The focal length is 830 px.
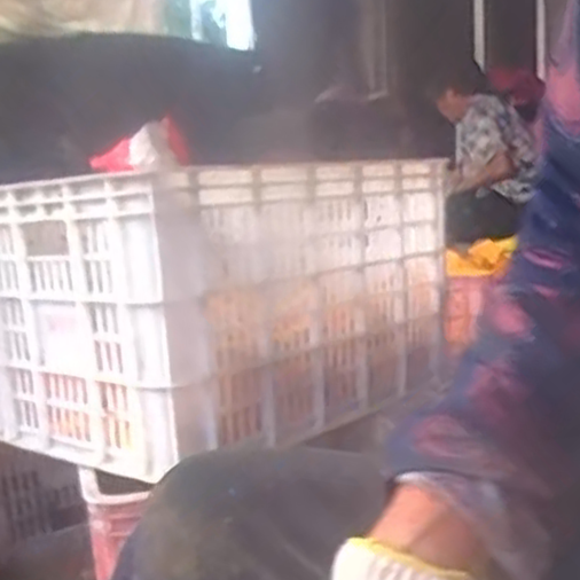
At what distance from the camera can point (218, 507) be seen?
1.350 ft

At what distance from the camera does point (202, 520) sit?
0.411 metres

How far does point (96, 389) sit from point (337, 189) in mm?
335

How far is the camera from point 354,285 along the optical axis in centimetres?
95.0

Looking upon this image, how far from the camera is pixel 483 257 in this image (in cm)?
264.9

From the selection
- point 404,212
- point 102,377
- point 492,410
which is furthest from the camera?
point 404,212

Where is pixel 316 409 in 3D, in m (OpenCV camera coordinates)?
(0.029, 0.132, 0.905)

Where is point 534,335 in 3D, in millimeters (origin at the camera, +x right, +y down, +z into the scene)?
(97, 19, 336)

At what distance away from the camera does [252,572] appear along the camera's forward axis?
1.296 feet

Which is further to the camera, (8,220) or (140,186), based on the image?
(8,220)

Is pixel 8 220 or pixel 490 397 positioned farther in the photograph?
pixel 8 220

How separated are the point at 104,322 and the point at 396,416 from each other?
1.276 feet

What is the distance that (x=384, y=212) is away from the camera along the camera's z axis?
989mm

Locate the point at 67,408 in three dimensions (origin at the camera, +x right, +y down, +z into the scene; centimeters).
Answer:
(-23.9, 12.7, 86.9)

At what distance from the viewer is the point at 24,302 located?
89.7cm

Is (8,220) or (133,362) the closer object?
(133,362)

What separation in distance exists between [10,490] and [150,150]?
62.8 centimetres

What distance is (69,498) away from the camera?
1406 mm

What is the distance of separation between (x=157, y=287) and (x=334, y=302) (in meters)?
0.256

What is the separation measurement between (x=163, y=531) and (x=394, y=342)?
0.619 m

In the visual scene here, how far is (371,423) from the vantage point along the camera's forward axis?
0.983 m

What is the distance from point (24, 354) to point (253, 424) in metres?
0.276

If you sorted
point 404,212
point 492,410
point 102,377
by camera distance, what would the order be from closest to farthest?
point 492,410, point 102,377, point 404,212
